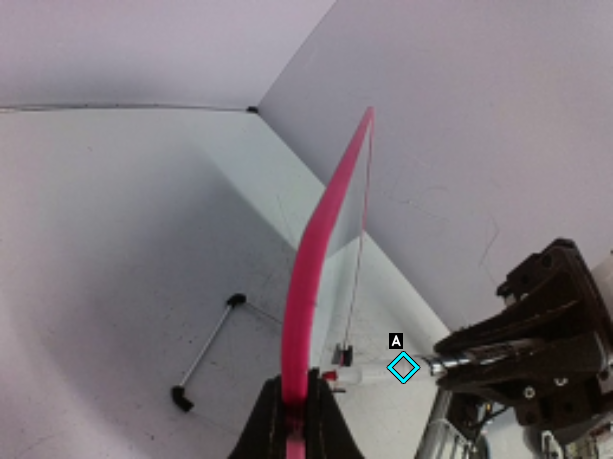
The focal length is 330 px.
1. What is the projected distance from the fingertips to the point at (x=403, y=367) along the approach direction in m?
About 0.011 m.
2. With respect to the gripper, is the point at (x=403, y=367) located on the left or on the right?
Right.
